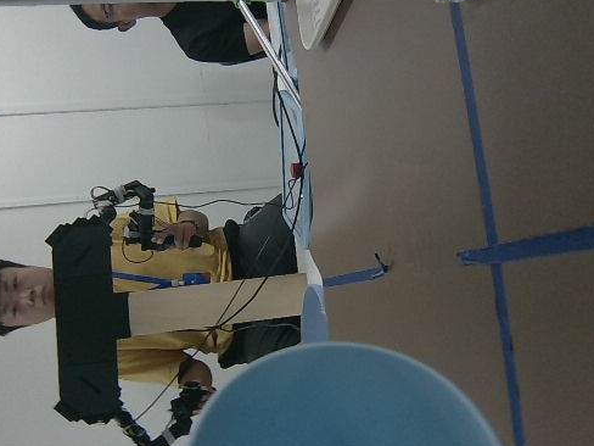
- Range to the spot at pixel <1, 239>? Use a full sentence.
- The distance from the camera to the spot at pixel <1, 239> is 239.1 centimeters.
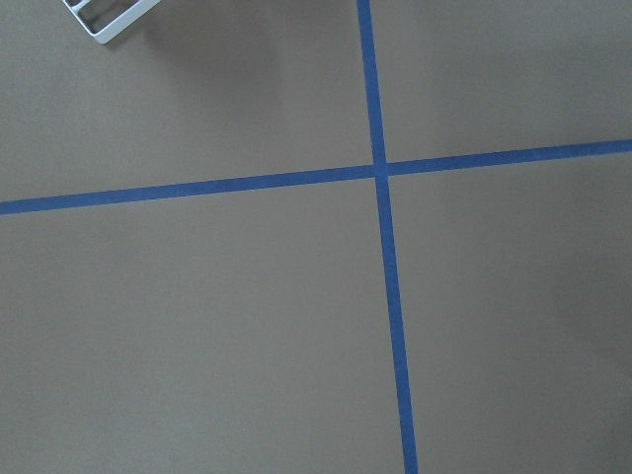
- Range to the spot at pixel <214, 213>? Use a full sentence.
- The distance from the camera to the spot at pixel <214, 213> is 35.6 centimeters.
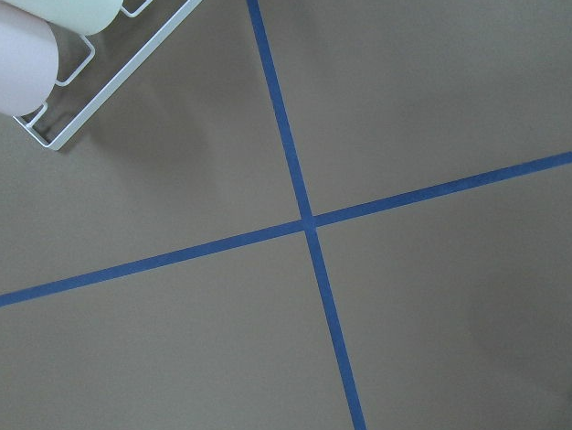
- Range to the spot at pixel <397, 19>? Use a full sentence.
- The distance from the camera to the spot at pixel <397, 19> is 37.7 centimeters.
